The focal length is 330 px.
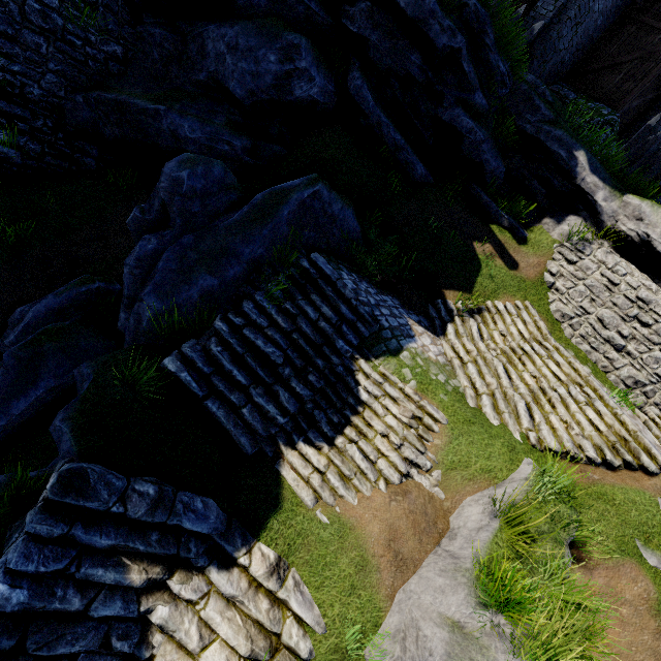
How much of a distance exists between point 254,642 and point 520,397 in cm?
660

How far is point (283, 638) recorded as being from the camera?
170 inches

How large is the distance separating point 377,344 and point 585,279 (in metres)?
8.03

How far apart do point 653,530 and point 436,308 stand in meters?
6.38

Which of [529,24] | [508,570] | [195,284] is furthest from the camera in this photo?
[529,24]

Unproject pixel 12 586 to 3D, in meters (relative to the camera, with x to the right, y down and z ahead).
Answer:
(-3.34, 2.69, 3.47)

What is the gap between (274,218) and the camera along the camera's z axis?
708 cm

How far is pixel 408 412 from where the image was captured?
6453 millimetres

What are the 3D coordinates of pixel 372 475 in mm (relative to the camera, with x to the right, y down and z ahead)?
(719, 2494, 5680)

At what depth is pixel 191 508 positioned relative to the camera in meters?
4.58

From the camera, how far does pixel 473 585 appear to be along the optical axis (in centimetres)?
433

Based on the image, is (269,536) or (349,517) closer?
(269,536)

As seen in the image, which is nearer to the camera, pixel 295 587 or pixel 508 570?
pixel 508 570

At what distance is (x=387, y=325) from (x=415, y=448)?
2.78 m

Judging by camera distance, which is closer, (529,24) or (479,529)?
(479,529)

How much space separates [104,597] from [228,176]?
7.27m

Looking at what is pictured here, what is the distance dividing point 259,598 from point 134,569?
1663 mm

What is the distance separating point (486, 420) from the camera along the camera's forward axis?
6.72 m

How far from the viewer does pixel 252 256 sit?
7.05 m

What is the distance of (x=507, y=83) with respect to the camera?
391 inches

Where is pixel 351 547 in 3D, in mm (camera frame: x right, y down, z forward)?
(318, 3261, 4957)

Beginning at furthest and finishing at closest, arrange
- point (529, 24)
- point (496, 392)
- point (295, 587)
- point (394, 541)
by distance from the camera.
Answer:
point (529, 24) → point (496, 392) → point (394, 541) → point (295, 587)

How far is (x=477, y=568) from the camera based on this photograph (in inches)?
182
